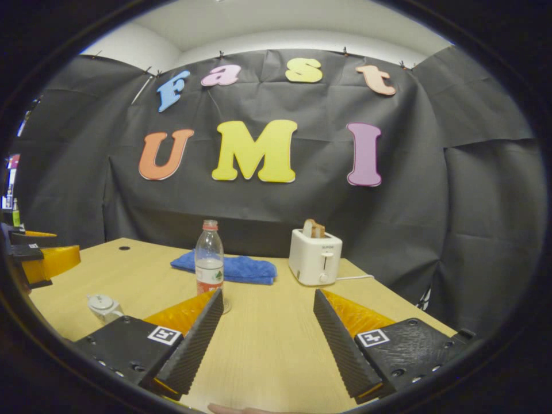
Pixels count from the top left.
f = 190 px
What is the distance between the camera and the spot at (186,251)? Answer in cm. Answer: ~75.8 cm
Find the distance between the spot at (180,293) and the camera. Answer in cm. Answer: ~38.9 cm
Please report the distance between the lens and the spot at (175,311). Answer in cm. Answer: ~9.0 cm
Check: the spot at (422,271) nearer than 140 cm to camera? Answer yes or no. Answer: yes
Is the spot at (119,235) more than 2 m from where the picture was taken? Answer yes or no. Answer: no
